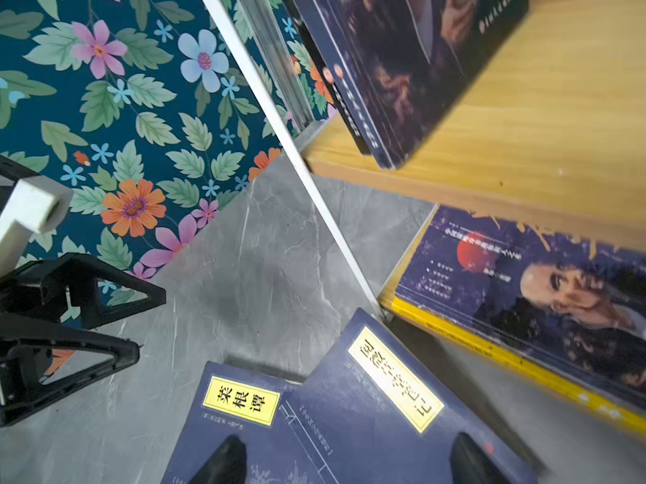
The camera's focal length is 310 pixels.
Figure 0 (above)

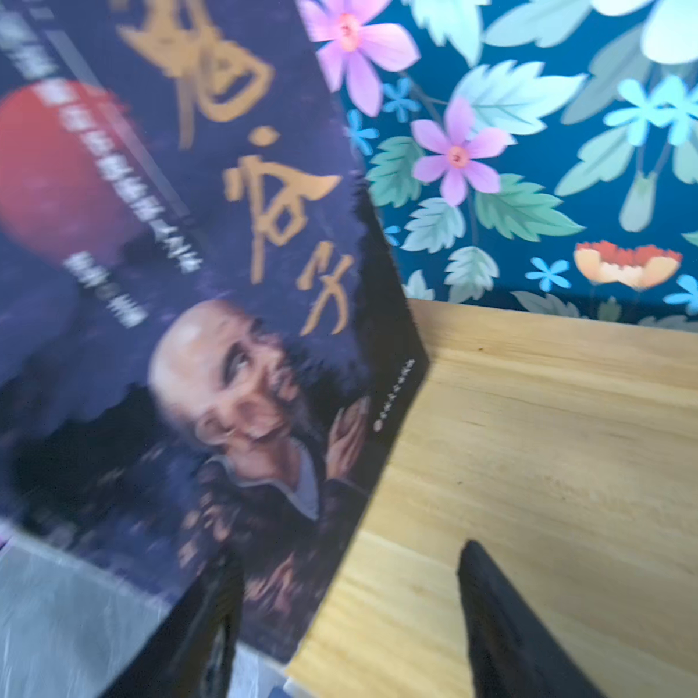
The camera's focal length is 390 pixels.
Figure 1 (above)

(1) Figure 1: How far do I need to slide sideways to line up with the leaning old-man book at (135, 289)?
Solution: The lateral offset of the leaning old-man book at (135, 289) from the gripper fingertips is 2.2 inches to the left.
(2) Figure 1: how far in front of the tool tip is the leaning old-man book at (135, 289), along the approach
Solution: The leaning old-man book at (135, 289) lies ahead of the gripper tips, along the gripper axis, by 1.5 inches.
